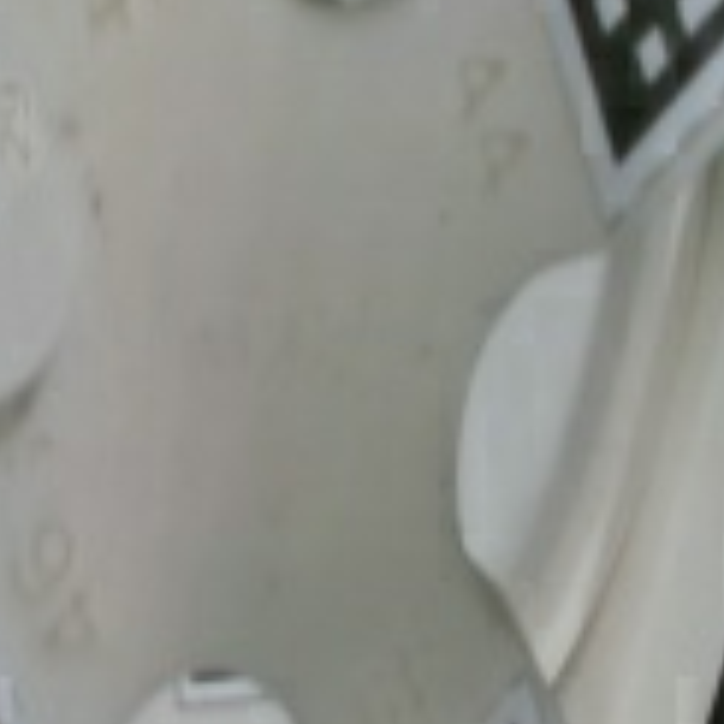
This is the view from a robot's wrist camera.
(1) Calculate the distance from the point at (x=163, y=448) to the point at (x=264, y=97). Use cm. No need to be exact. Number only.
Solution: 2
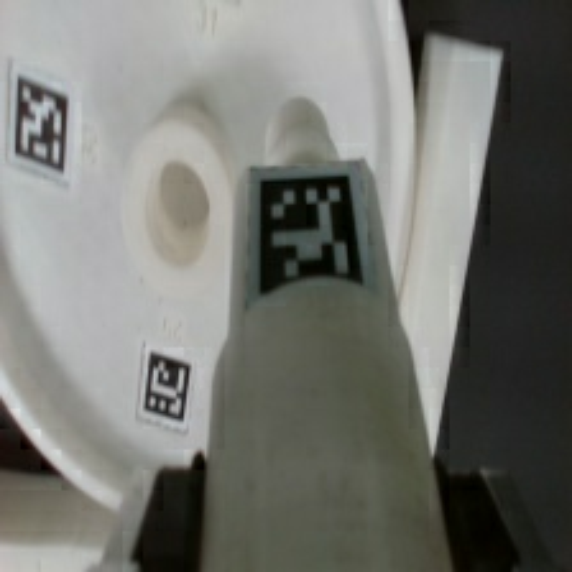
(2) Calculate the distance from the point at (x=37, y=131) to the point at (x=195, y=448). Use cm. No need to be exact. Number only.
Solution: 11
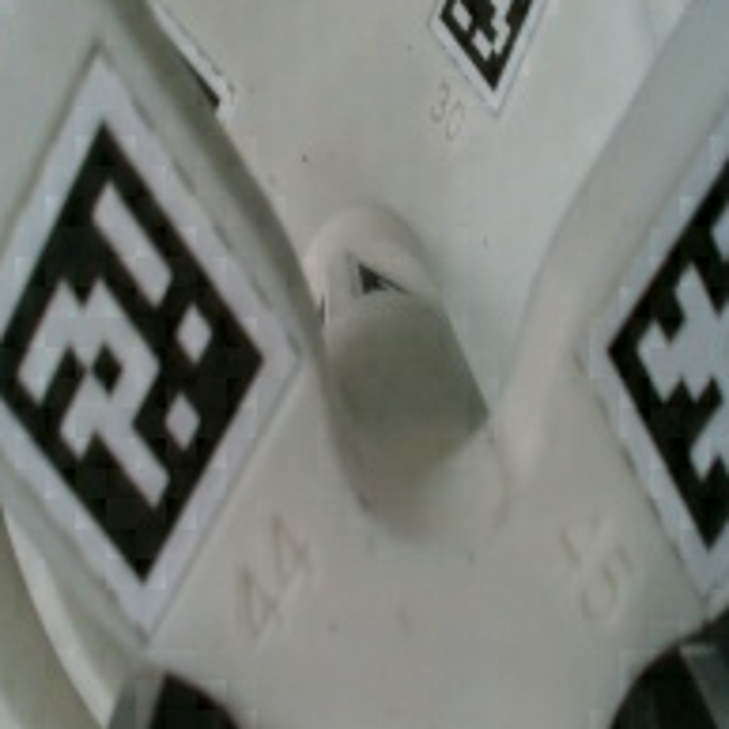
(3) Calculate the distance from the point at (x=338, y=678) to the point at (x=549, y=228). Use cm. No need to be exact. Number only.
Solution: 13
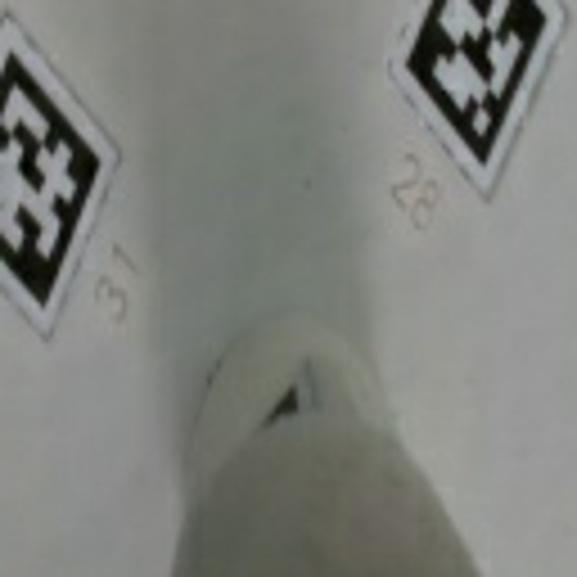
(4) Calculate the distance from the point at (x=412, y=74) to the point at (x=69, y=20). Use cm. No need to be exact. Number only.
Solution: 7
